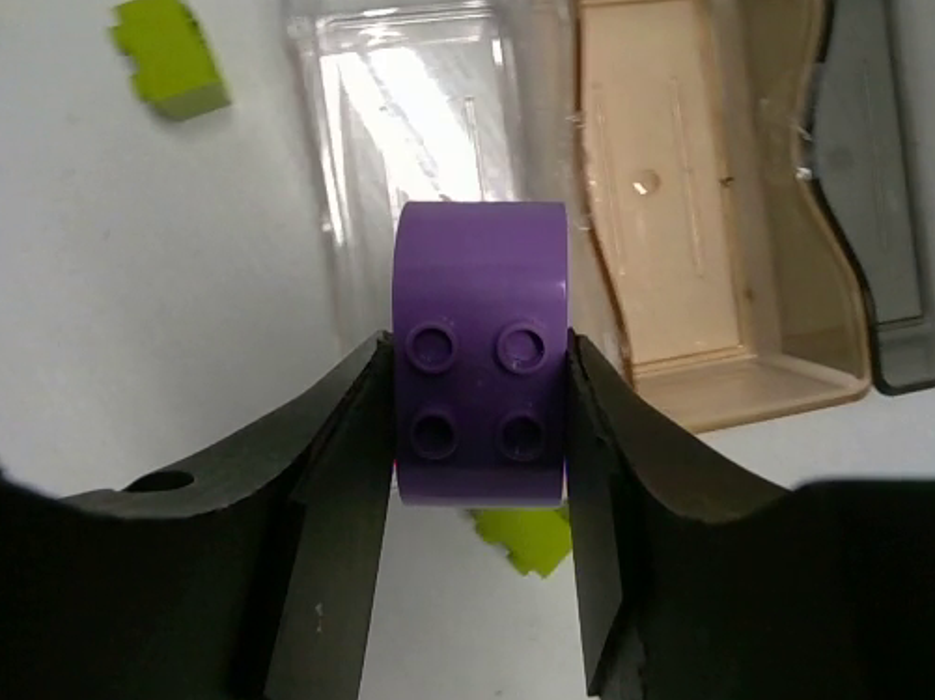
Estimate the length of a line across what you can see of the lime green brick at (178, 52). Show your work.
Real span ≈ 2.2 cm
Opposite edges: (135, 70), (204, 42)
Span in pixels = √((204 − 135)² + (70 − 42)²) = 74 px
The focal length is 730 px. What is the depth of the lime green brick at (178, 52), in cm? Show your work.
Distance = focal length × real span ÷ span in pixels = 730 × 2.2 ÷ 74 = 21.7 cm
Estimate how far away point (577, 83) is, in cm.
22.2
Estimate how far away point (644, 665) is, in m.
0.067
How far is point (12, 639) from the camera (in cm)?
3.9
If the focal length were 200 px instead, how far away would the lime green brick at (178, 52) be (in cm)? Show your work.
Distance = focal length × real span ÷ span in pixels = 200 × 2.2 ÷ 74 = 5.9 cm
